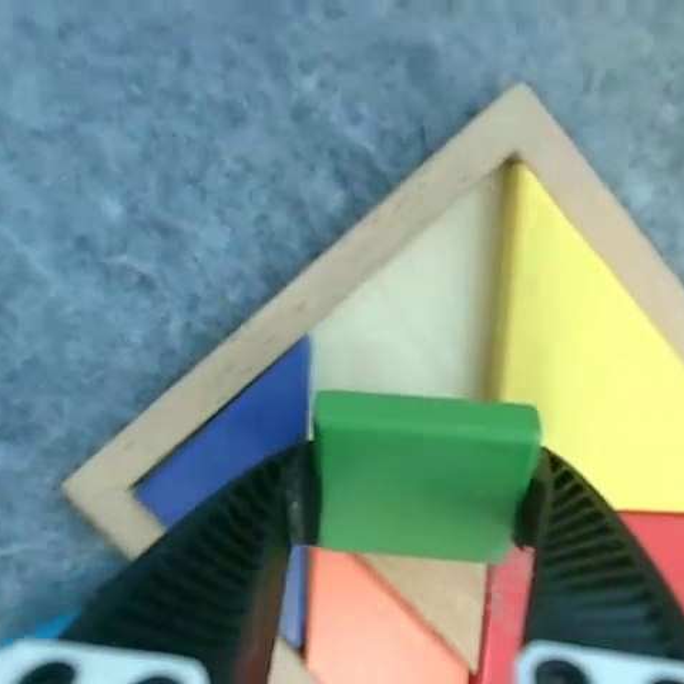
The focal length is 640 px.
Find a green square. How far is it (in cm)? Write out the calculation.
Location: (426, 476)
Edge pixels: (319, 468), (528, 485)
Size in pixels = √((528 - 319)² + (485 - 468)²) = 210 px
Real size ≈ 3.5 cm
Depth = focal length · real size / size in pixels = 640 · 3.5 / 210 = 10.7 cm
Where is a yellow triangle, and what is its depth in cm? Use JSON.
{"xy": [622, 405], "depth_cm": 13.2}
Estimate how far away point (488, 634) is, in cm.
13.7
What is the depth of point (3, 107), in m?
0.123
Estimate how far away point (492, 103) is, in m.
0.129
